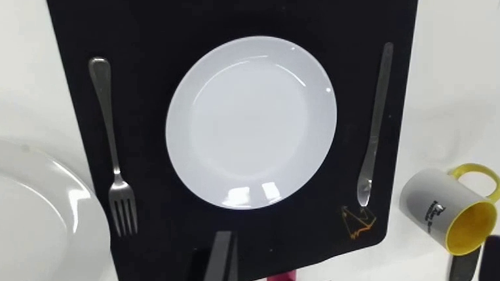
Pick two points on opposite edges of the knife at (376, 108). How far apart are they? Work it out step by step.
Physical span ~ 21.1 cm
Opposite edges: (361, 205), (388, 42)
Span in the image = sqrt((388 - 361)**2 + (205 - 42)**2) = 165 px
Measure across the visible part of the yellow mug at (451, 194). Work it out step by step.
Physical span ~ 11.7 cm
Opposite edges: (423, 170), (492, 230)
Span in the image = sqrt((492 - 423)**2 + (230 - 170)**2) = 91 px
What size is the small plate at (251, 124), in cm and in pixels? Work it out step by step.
Physical span ~ 19.1 cm
Opposite edges: (251, 37), (251, 208)
Span in the image = 208 - 37 = 171 px
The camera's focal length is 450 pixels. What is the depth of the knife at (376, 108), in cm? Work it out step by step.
Depth = focal length * physical span / span in the image = 450 * 21.1 / 165 = 57.5 cm
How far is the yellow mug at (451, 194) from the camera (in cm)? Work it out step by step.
Depth = focal length * physical span / span in the image = 450 * 11.7 / 91 = 57.9 cm
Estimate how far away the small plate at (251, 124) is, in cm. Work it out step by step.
Depth = focal length * physical span / span in the image = 450 * 19.1 / 171 = 50.3 cm
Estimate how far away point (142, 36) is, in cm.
40.5
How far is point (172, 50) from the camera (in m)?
0.421
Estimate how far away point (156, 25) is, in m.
0.405
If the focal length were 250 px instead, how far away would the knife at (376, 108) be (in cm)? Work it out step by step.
Depth = focal length * physical span / span in the image = 250 * 21.1 / 165 = 32.0 cm
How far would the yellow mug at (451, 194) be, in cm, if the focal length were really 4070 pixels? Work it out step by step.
Depth = focal length * physical span / span in the image = 4070 * 11.7 / 91 = 523.3 cm
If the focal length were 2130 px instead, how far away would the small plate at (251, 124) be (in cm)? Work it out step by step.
Depth = focal length * physical span / span in the image = 2130 * 19.1 / 171 = 237.9 cm
